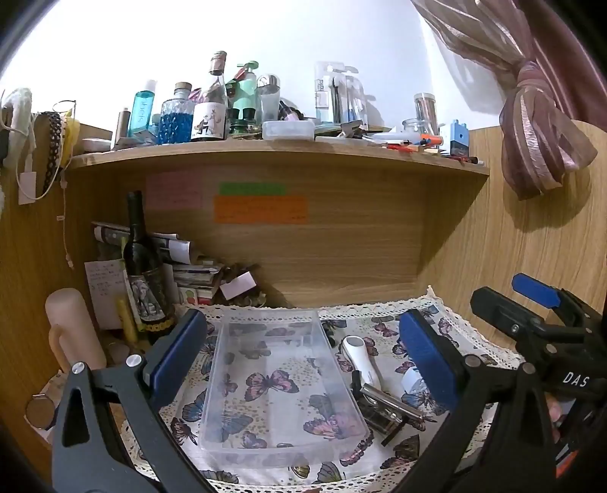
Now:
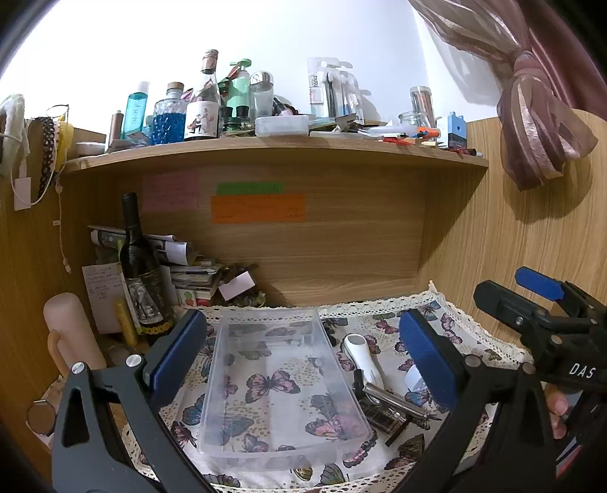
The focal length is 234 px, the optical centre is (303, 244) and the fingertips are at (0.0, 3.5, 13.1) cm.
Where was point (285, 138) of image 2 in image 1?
[290, 143]
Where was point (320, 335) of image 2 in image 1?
[319, 336]
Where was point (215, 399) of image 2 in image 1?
[215, 397]
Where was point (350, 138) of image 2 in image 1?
[355, 144]
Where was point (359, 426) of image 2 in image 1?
[356, 426]
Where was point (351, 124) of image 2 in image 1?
[356, 130]
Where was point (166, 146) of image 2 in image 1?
[173, 146]
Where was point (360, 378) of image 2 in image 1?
[357, 379]
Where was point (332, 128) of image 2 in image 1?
[337, 133]
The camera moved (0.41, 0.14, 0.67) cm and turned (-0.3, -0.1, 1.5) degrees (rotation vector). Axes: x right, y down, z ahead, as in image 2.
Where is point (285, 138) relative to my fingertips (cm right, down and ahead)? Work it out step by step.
Same point in image 1: (290, 143)
Lens distortion: small
Without the rotation = (290, 143) rotated by (0.3, 0.1, -1.5) degrees = (288, 142)
Shift in y = 142 - 138 = 4 px, too small to triangulate
Depth ≈ 26.3 cm
Right of the camera ≈ -2.3 cm
Down from the camera ≈ -12.9 cm
Offset = (right, down, depth) - fingertips = (-2.3, -12.9, 26.3) - (0.0, 3.5, 13.1) = (-2.3, -16.4, 13.2) cm
Would closing now pinch that exact spot? no
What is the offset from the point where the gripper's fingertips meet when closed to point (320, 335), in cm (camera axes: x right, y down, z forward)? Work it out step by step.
Same point in image 1: (319, 336)
Lens distortion: small
Without the rotation = (319, 336) rotated by (0.3, 0.1, -1.5) degrees = (322, 334)
Shift in x = 322 - 320 = 2 px, too small to triangulate
Depth ≈ 34.9 cm
Right of the camera ≈ 2.6 cm
Down from the camera ≈ 14.3 cm
Offset = (right, down, depth) - fingertips = (2.6, 14.3, 34.9) - (0.0, 3.5, 13.1) = (2.6, 10.8, 21.8) cm
Would closing now pinch that exact spot? no
